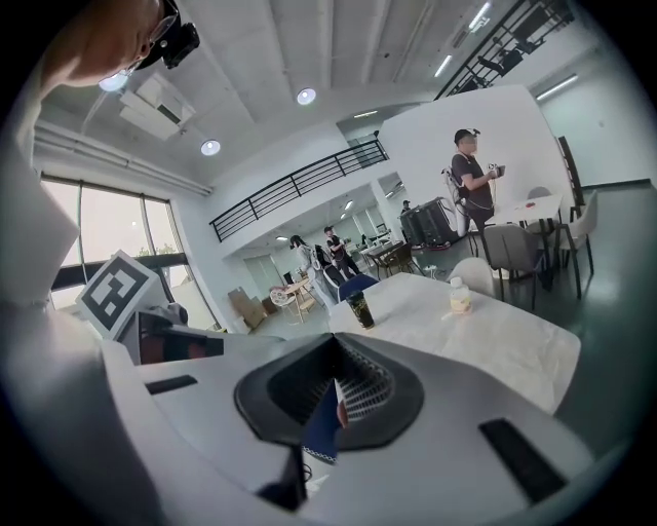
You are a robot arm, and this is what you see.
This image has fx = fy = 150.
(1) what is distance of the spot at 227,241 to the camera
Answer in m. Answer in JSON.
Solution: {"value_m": 4.09}
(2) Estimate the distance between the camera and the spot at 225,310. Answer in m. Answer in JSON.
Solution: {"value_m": 3.48}
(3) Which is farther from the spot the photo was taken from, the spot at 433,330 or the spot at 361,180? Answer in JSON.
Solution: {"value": "spot at 361,180"}
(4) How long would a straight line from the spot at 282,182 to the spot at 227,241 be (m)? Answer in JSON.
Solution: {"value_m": 2.38}
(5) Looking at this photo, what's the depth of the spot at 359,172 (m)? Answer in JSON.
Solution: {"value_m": 3.91}
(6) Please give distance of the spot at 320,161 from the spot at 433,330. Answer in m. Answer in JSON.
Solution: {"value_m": 4.53}
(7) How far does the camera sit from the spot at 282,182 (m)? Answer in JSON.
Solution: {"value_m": 3.94}
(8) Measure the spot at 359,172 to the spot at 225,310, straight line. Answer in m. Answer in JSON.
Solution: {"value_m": 5.18}
